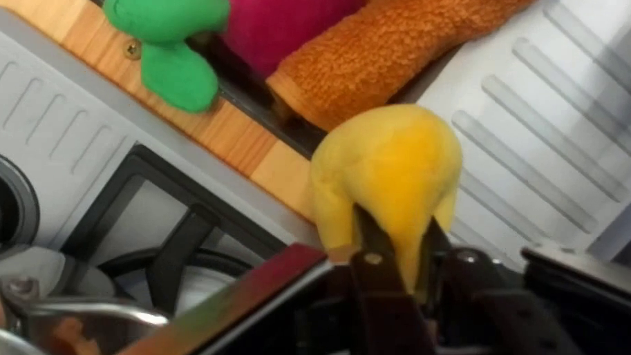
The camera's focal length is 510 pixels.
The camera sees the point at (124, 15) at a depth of 0.183 metres.
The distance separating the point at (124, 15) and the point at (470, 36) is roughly 0.127 metres.
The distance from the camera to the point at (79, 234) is 0.201 metres.
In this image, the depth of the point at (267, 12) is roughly 0.201 metres.
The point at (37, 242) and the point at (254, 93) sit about 0.106 metres from each other.
